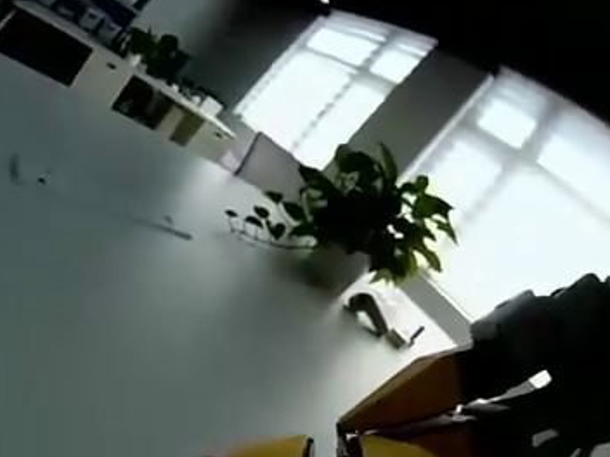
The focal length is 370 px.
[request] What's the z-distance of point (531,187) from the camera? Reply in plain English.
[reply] 2.25 m, roughly.
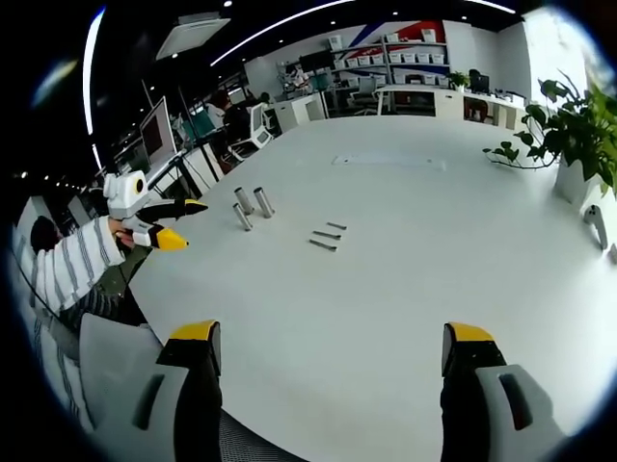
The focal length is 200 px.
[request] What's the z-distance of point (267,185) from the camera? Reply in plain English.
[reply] 0.54 m, roughly.
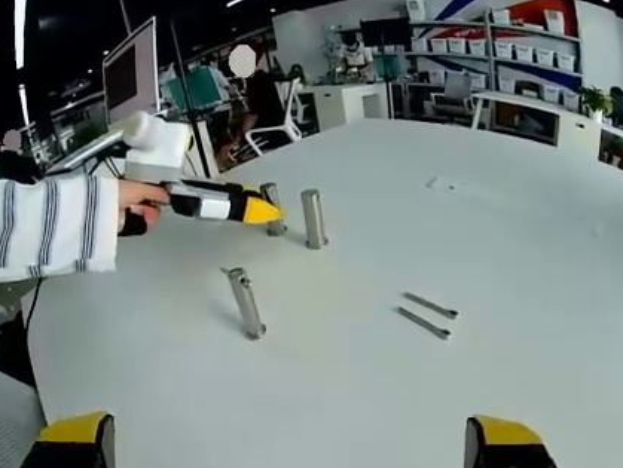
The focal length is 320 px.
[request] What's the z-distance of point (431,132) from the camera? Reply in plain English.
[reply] 0.84 m, roughly.
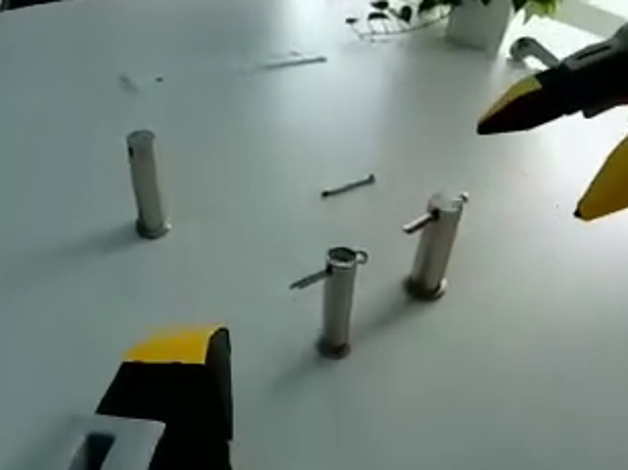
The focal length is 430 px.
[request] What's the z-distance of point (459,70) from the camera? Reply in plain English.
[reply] 0.64 m, roughly.
